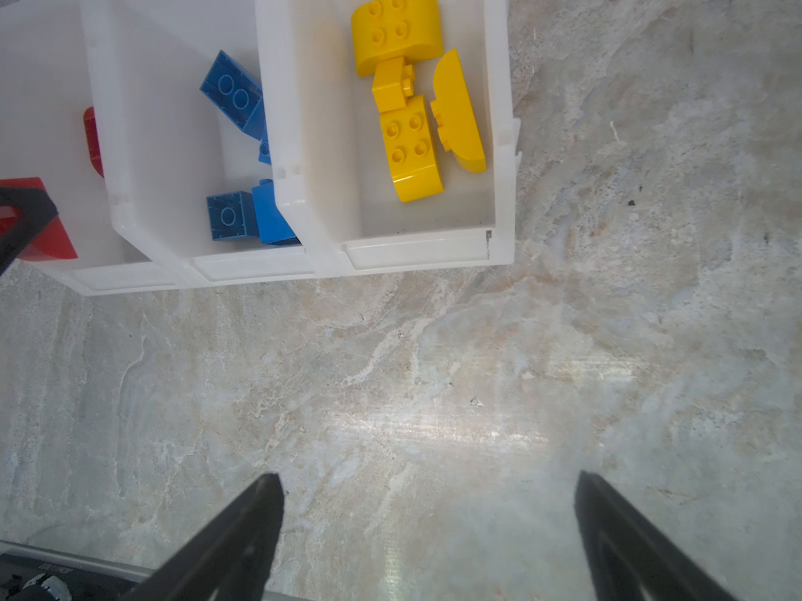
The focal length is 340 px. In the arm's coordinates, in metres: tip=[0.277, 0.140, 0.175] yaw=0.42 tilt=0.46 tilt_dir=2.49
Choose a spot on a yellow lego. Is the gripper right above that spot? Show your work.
Yellow lego: pixel (452, 111)
Where the gripper would land: (477, 357)
Error right in the picture ~ -0.013 m
Error up in the picture ~ 0.152 m
Picture right, in the arm's axes = (cos(yaw), sin(yaw)) = (cos(0.42), sin(0.42)) = (0.913, 0.408)
Picture up, in the arm's axes = (-sin(yaw), cos(yaw)) = (-0.408, 0.913)
Move = error right * picture right + error up * picture up = -0.013 * (0.913, 0.408) + 0.152 * (-0.408, 0.913) = (-0.074, 0.133) m
Goal = tip + move = (0.277, 0.140) + (-0.074, 0.133) = (0.203, 0.273) m
Distance to move = sqrt((-0.074)**2 + 0.133**2) = 0.152 m
Lined up (within 0.02 m)? 0.152 >= 0.02, so no
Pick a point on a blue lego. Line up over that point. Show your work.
Blue lego: pixel (229, 207)
Where the gripper would land: (477, 357)
Error right in the picture ~ -0.189 m
Error up in the picture ~ 0.107 m
Picture right, in the arm's axes = (cos(yaw), sin(yaw)) = (cos(0.42), sin(0.42)) = (0.913, 0.408)
Picture up, in the arm's axes = (-sin(yaw), cos(yaw)) = (-0.408, 0.913)
Move = error right * picture right + error up * picture up = -0.189 * (0.913, 0.408) + 0.107 * (-0.408, 0.913) = (-0.216, 0.021) m
Goal = tip + move = (0.277, 0.140) + (-0.216, 0.021) = (0.061, 0.161) m
Distance to move = sqrt((-0.216)**2 + 0.021**2) = 0.217 m
Lined up to begin with (within 0.02 m)? 0.217 >= 0.02, so no
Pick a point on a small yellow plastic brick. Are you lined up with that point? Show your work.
Small yellow plastic brick: pixel (396, 28)
Where the gripper would land: (477, 357)
Error right in the picture ~ -0.050 m
Error up in the picture ~ 0.206 m
Picture right, in the arm's axes = (cos(yaw), sin(yaw)) = (cos(0.42), sin(0.42)) = (0.913, 0.408)
Picture up, in the arm's axes = (-sin(yaw), cos(yaw)) = (-0.408, 0.913)
Move = error right * picture right + error up * picture up = -0.050 * (0.913, 0.408) + 0.206 * (-0.408, 0.913) = (-0.130, 0.168) m
Goal = tip + move = (0.277, 0.140) + (-0.130, 0.168) = (0.147, 0.308) m
Distance to move = sqrt((-0.130)**2 + 0.168**2) = 0.212 m
Lined up (within 0.02 m)? 0.212 >= 0.02, so no
